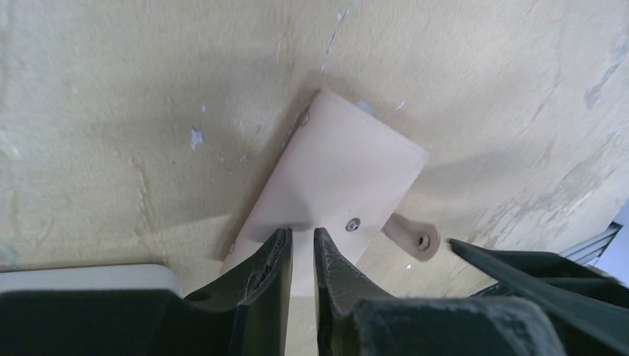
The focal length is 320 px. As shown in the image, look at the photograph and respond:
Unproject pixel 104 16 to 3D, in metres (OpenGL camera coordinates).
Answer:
(-0.066, 0.050, -0.096)

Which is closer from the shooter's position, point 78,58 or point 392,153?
point 78,58

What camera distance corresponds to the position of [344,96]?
0.504 ft

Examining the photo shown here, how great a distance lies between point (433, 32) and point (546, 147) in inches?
7.97

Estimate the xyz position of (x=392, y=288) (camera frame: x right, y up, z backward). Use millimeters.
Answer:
(63, -93, -277)

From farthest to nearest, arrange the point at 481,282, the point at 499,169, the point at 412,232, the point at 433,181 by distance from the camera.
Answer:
the point at 481,282, the point at 499,169, the point at 433,181, the point at 412,232

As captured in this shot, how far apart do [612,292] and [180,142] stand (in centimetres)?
20.6

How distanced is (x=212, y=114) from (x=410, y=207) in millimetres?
154

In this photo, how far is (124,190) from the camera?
124 millimetres

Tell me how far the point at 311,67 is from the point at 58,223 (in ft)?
0.383

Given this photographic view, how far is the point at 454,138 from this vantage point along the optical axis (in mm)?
213

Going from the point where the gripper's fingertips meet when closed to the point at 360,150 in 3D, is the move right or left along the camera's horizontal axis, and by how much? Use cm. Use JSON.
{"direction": "right", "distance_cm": 2.7}

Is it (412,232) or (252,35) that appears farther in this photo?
(412,232)

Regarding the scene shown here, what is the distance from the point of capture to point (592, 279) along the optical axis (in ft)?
0.506

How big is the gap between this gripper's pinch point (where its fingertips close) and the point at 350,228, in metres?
0.033

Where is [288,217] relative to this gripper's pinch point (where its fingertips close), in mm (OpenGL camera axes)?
(-7, 7, -7)

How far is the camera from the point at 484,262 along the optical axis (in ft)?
0.447

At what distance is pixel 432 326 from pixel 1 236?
147 millimetres

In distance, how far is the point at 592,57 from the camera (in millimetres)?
250

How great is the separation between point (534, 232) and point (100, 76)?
0.451 metres

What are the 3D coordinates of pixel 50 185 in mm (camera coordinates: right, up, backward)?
(-95, -2, -111)

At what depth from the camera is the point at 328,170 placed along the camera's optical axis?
15.0 centimetres

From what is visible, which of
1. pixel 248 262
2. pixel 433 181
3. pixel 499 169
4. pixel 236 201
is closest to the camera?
pixel 248 262

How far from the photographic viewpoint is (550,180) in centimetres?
33.3

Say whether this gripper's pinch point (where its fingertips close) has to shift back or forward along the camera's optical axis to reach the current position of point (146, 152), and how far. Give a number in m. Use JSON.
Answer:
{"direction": "back", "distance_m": 0.027}

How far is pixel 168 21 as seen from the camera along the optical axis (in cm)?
10.5

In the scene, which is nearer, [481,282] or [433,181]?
[433,181]
